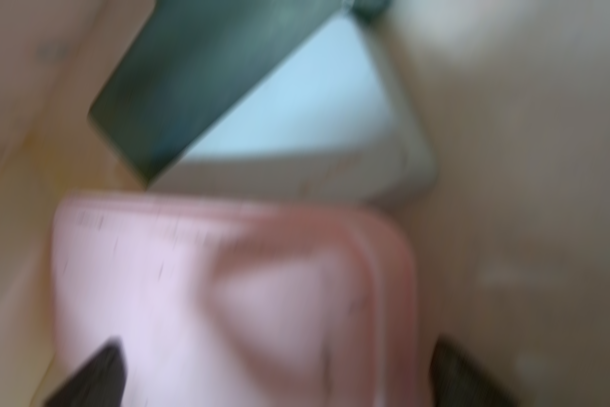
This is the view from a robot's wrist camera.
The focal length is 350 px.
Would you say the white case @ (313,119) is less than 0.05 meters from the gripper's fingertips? no
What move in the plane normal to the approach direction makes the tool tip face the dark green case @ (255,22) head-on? Slide 0.008 meters left and 0.074 meters up.
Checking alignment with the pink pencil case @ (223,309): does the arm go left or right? My answer: left.
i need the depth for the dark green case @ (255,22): It's roughly 0.135 meters from the lens.
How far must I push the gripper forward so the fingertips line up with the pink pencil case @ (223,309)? The pink pencil case @ (223,309): 0.008 meters.
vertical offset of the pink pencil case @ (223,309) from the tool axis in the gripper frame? Approximately 0.011 meters up.
